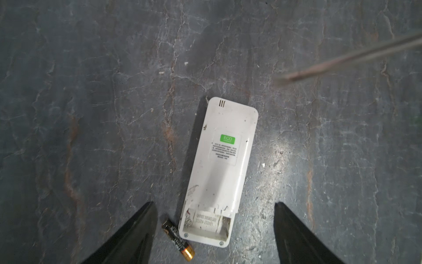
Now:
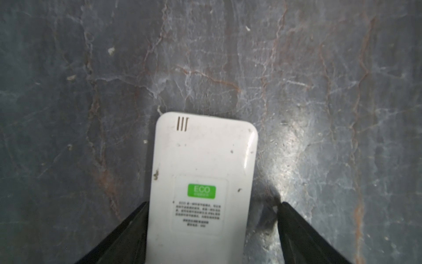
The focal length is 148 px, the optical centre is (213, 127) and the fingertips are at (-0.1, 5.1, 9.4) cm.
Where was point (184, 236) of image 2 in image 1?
[215, 163]
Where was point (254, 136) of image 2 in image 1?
[256, 115]
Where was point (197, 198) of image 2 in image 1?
[224, 143]
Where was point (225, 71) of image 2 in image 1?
[244, 84]
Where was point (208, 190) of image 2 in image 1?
[230, 139]
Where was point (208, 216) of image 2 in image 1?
[229, 153]
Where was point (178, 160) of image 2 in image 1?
[217, 121]
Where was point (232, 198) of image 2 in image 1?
[243, 145]
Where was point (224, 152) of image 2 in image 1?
[241, 120]
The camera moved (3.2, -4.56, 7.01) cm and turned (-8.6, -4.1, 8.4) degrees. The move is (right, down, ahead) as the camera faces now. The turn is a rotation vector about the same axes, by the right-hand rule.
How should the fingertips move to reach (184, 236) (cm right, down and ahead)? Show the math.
In image 1: (215, 163)
Lens distortion: small
Corrected for the turn = (215, 163) rotated by (8.6, 4.1, -8.4) degrees = (229, 139)
Parallax in y = 139 − 236 = -97 px
Pixels from centre = 139 − 127 = 12 px
Depth = (focal length × move down − pixels from centre × move ahead) / parallax = (148 × (-4.56) − 12 × 7.01) / (-97) = (-674.88 − 84.12) / (-97) = -759 / (-97) = 7.8 cm
Right of the camera ≈ -1.5 cm
Down from the camera ≈ 5.4 cm
From the fingertips = (right, down, depth) − fingertips = (-1.5, 5.4, 7.8) − (-0.1, 5.1, 9.4) = (-1.4, 0.3, -1.6) cm
Between the fingers? yes
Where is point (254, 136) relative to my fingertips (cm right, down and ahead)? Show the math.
In image 1: (256, 115)
Lens distortion: small
Corrected for the turn = (256, 115) rotated by (8.6, 4.1, -8.4) degrees = (265, 84)
Parallax in y = 84 − 136 = -52 px
Pixels from centre = 84 − 127 = -43 px
Depth = (focal length × move down − pixels from centre × move ahead) / parallax = (148 × (-4.56) − (-43) × 7.01) / (-52) = (-674.88 − (-301.43)) / (-52) = -373.45 / (-52) = 7.2 cm
Right of the camera = (x − centre x) × depth / focal length = (254 − 213) × 7.2 / 148 = 2.0 cm
Down from the camera = (y − centre y) × depth / focal length = (136 − 127) × 7.2 / 148 = 0.4 cm
From the fingertips = (right, down, depth) − fingertips = (2.0, 0.4, 7.2) − (-0.1, 5.1, 9.4) = (2.1, -4.7, -2.2) cm
Between the fingers? no
